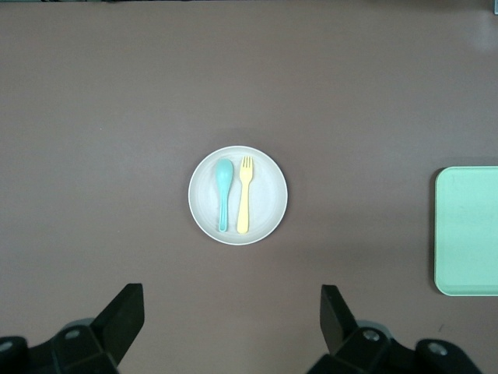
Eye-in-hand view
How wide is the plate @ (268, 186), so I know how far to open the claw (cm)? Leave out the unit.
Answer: 20.0
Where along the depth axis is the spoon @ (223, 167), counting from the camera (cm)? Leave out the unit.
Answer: 60.2
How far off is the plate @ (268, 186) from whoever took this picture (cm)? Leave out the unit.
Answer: 61.5
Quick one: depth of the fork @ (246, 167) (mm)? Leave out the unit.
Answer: 607
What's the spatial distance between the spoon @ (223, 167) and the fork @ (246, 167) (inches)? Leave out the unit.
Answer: 1.8
